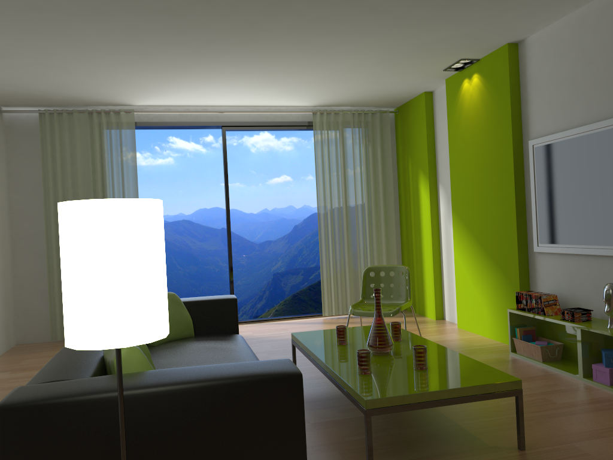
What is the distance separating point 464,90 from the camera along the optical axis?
526cm

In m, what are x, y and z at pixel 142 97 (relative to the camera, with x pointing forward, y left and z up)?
(5.76, 1.78, 1.43)

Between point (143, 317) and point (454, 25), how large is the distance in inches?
141

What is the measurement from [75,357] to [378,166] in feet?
16.7

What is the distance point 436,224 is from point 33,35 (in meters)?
4.37

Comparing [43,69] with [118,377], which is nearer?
[118,377]

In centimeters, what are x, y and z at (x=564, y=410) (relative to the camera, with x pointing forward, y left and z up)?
(310, -151, -105)

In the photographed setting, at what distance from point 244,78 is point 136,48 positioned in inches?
49.0

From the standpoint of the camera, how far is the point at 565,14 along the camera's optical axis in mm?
3975

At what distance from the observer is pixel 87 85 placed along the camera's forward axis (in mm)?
5200

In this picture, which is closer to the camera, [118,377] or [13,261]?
[118,377]

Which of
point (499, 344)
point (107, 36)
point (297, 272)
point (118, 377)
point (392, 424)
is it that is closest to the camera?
point (118, 377)

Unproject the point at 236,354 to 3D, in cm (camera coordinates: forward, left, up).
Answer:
(333, 44, -78)

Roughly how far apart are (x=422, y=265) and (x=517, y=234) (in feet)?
6.30

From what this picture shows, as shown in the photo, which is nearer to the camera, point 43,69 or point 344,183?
point 43,69

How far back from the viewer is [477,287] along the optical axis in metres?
5.22

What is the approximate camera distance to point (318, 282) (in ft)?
41.8

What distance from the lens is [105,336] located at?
1394 millimetres

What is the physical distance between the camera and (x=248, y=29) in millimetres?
3943

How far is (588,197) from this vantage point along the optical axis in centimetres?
384

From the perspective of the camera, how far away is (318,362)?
10.6 feet

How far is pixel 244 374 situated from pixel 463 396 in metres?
1.18

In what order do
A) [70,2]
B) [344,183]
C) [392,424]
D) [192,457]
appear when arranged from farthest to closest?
[344,183] > [70,2] > [392,424] > [192,457]
